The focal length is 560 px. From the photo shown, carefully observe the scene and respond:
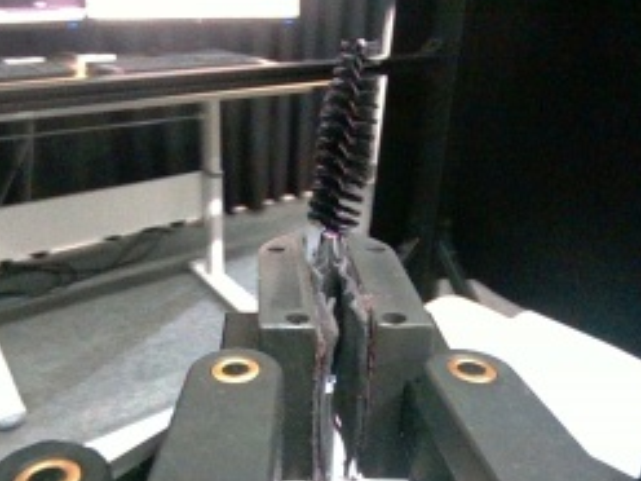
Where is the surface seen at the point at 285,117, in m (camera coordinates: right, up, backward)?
(-0.154, 0.516, -2.391)

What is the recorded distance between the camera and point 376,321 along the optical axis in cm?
7.9

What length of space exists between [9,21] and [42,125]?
1.561 ft

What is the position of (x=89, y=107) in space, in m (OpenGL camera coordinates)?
(-0.397, 0.228, -0.937)

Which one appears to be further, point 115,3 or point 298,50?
point 298,50

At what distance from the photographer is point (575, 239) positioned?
130.7cm

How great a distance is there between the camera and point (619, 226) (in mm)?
1224

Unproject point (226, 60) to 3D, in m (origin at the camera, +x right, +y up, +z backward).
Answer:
(-0.243, 0.456, -1.432)

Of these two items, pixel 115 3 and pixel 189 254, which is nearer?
pixel 115 3

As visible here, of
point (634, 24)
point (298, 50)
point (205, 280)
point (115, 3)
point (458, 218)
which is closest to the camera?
point (634, 24)

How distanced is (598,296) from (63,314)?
4.819 ft

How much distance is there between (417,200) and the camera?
1.55 meters

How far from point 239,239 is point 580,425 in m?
1.83

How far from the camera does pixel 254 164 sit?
2.37m

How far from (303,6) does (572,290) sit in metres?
1.48

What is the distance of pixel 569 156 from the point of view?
1.27m

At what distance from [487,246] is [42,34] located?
126.4cm

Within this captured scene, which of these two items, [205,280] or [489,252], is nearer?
[489,252]

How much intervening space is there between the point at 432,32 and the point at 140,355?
3.690 ft

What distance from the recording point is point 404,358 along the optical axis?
3.13 inches

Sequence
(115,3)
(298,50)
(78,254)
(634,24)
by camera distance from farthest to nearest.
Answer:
(298,50), (78,254), (115,3), (634,24)

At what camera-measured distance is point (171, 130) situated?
6.562 feet

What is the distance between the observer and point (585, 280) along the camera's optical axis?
1312 millimetres
